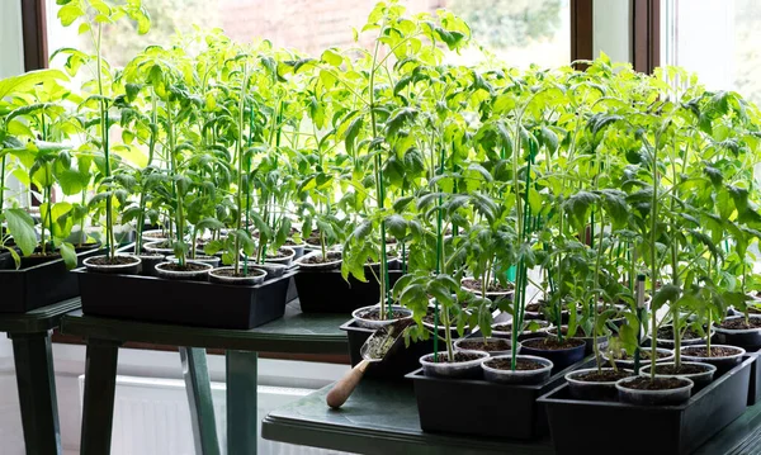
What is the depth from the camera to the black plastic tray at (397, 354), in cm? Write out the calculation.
Opposite edges: (342, 329), (433, 348)
Real size parallel to the image plane ≈ 17.6 cm
Size in the image = √((433 − 342)² + (348 − 329)²) = 93 px
Focal length ≈ 1770 px
Depth = focal length × real size / size in the image = 1770 × 17.6 / 93 = 335.0 cm
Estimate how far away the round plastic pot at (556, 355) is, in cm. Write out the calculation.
Opposite edges: (520, 348), (585, 355)
Real size parallel to the image plane ≈ 12.0 cm
Size in the image = √((585 − 520)² + (355 − 348)²) = 65 px
Depth = focal length × real size / size in the image = 1770 × 12.0 / 65 = 326.8 cm
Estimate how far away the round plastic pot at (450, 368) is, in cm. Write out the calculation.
Opposite edges: (419, 358), (489, 358)
Real size parallel to the image plane ≈ 12.2 cm
Size in the image = 489 − 419 = 70 px
Depth = focal length × real size / size in the image = 1770 × 12.2 / 70 = 308.5 cm
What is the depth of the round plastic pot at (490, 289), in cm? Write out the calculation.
Opposite edges: (461, 285), (514, 292)
Real size parallel to the image plane ≈ 10.6 cm
Size in the image = √((514 − 461)² + (292 − 285)²) = 53 px
Depth = focal length × real size / size in the image = 1770 × 10.6 / 53 = 354.0 cm
